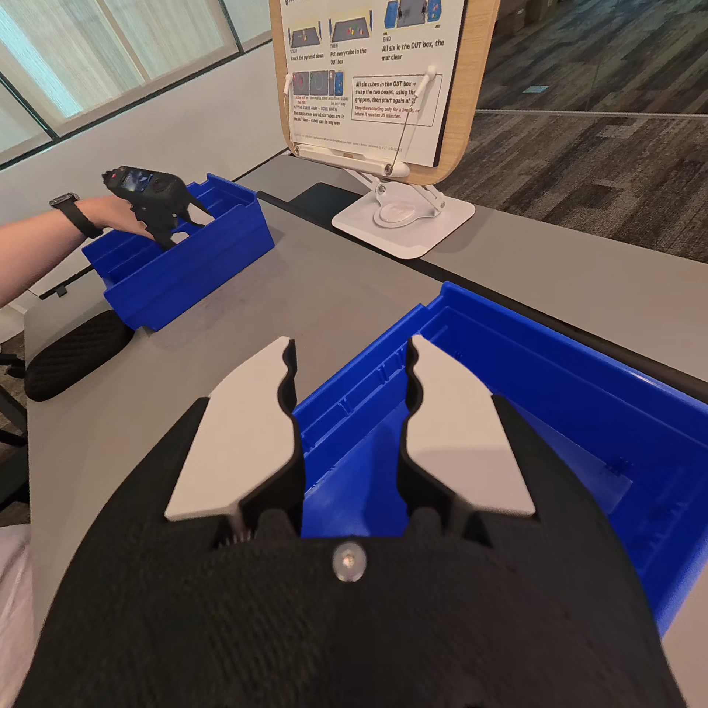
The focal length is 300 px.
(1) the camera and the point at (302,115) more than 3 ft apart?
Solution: No
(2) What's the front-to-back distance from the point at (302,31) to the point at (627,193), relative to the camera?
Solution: It's 3.5 ft farther away.
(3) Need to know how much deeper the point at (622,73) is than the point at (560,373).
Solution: It's 6.6 ft farther away.
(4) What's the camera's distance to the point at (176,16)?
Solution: 6.9 ft, roughly.
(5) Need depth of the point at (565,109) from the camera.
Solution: About 6.9 ft from the camera.
